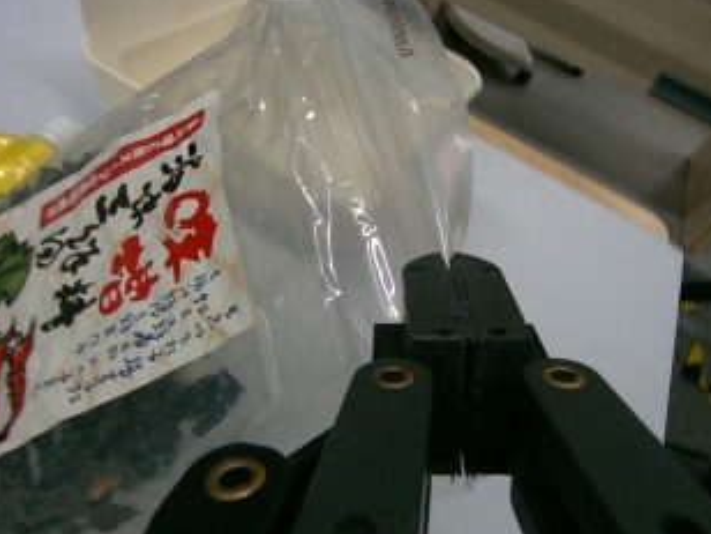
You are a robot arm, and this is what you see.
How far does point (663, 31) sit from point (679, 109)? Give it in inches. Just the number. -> 8.1
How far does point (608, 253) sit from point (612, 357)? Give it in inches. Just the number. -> 4.0
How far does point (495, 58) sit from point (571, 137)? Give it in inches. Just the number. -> 16.4
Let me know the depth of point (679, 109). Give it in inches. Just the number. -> 48.4
